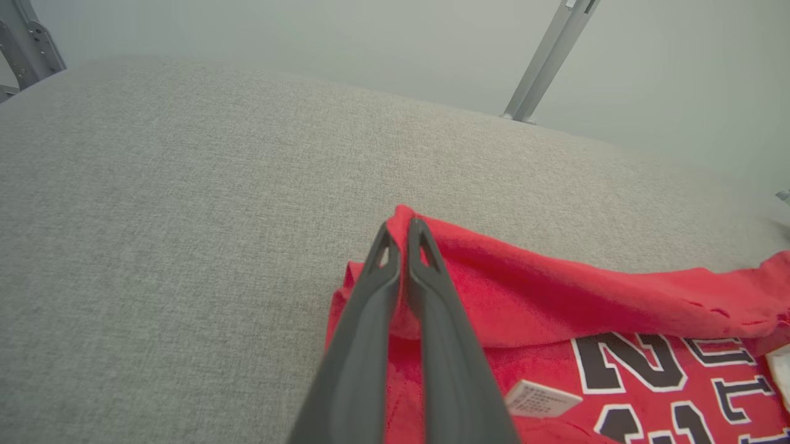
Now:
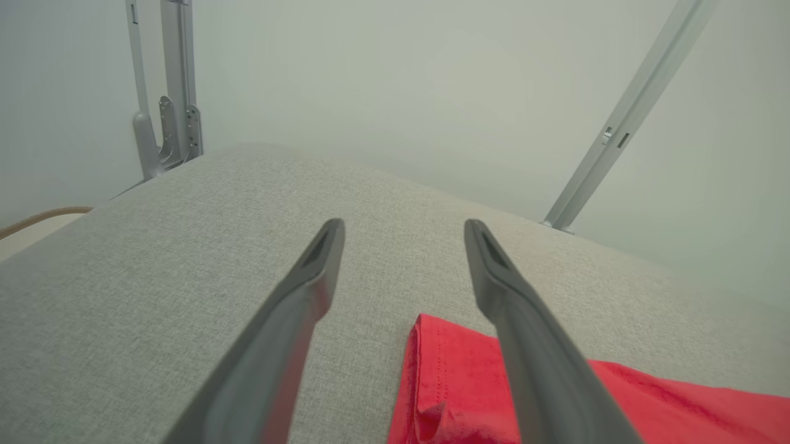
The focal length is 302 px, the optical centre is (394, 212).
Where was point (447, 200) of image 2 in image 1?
[386, 101]
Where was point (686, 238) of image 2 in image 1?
[648, 114]
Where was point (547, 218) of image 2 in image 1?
[507, 110]
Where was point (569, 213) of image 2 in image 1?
[532, 100]
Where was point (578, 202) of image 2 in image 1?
[540, 86]
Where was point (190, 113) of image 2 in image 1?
[35, 34]
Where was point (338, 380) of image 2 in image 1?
[232, 406]
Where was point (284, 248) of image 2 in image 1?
[137, 212]
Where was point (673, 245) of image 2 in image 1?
[634, 123]
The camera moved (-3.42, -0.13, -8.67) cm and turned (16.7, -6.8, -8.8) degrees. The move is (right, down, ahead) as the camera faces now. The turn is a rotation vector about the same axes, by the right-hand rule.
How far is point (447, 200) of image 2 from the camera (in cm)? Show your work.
Same point in image 1: (386, 101)
Lens distortion: small
Corrected for the turn = (386, 101) rotated by (-16.7, 6.8, 8.8) degrees = (431, 196)
Parallax in x = 431 - 447 = -16 px
Pixels from centre = 431 - 394 = 37 px
Depth = (focal length * move right - pixels from centre * move ahead) / parallax = (302 * (-3.42) - 37 * (-8.67)) / (-16) = (-1032.84 - (-320.79)) / (-16) = -712.05 / (-16) = 44.5 cm
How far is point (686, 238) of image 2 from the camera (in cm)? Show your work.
Same point in image 1: (648, 114)
Lens distortion: too large to triangulate
Depth ~ 73.1 cm
